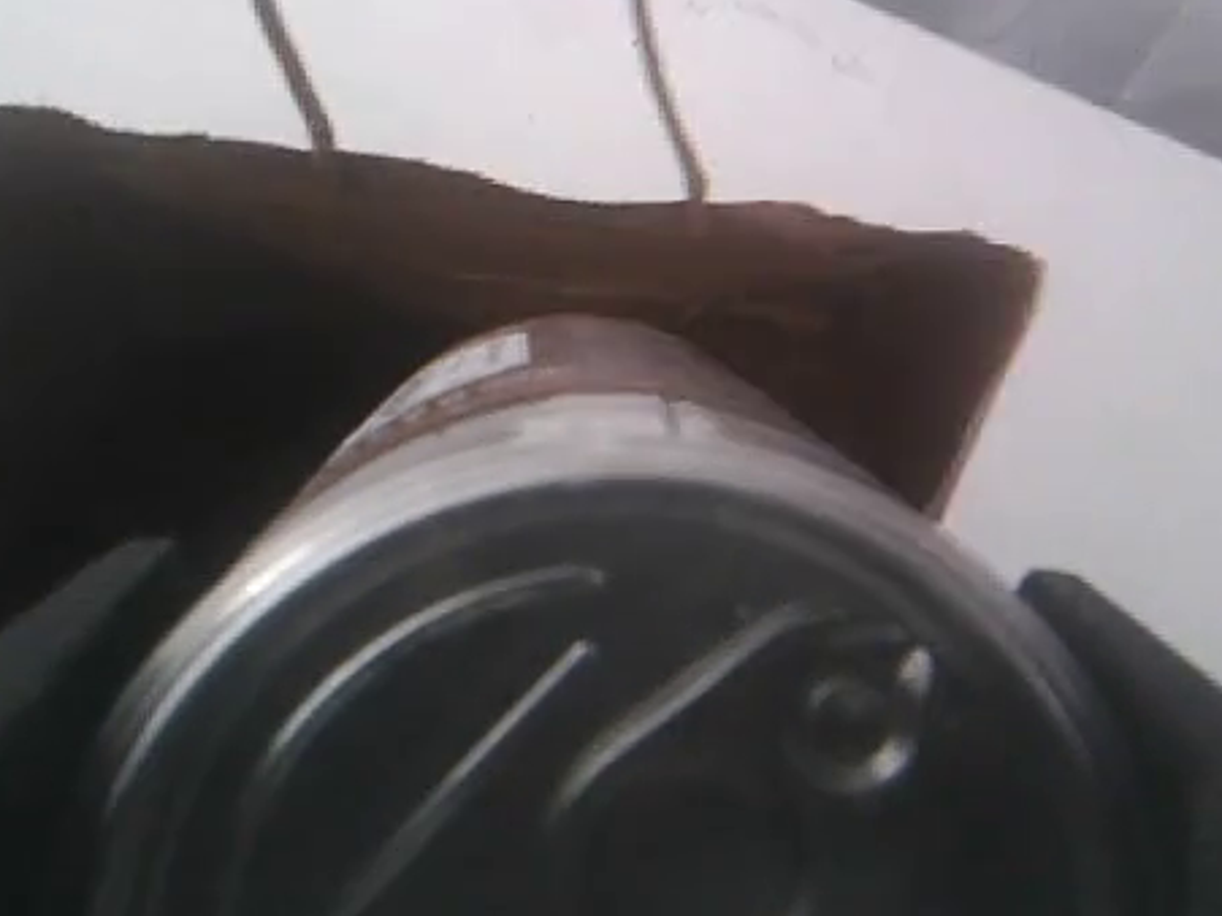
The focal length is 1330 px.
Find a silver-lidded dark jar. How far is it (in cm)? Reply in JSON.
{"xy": [616, 781], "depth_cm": 8.7}
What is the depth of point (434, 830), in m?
0.086
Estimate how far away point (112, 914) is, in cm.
8.4
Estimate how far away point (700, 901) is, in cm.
8.8
